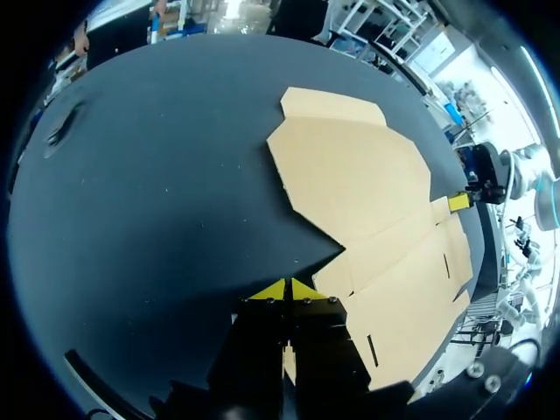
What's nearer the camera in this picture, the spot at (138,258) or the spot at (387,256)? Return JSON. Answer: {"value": "spot at (138,258)"}
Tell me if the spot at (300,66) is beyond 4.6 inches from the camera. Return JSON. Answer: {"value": true}
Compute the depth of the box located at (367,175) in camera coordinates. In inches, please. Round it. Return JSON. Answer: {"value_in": 7}
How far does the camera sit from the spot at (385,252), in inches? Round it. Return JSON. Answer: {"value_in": 6}
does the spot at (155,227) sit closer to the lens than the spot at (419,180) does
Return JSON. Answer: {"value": true}
